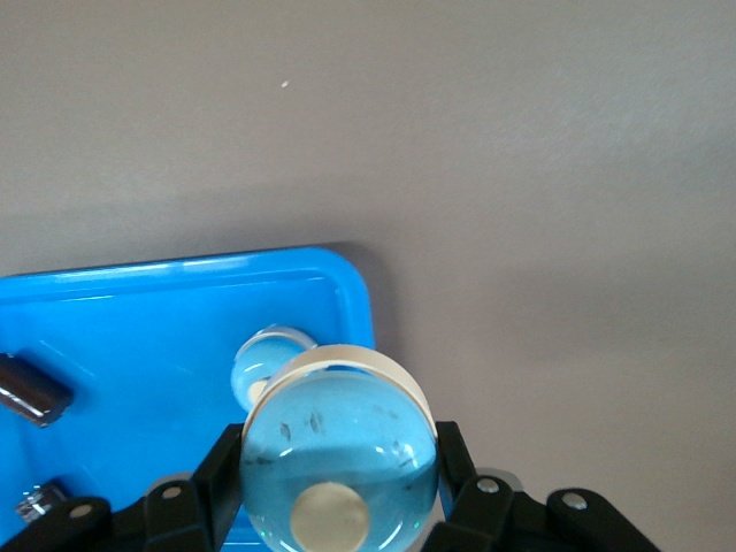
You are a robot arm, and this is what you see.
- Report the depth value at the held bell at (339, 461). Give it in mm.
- 114 mm
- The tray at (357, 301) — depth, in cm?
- 27.7 cm
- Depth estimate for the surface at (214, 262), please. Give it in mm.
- 281 mm
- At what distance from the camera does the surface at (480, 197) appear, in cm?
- 28.7 cm
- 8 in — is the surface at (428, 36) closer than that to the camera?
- nope
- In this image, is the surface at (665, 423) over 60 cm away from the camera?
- nope
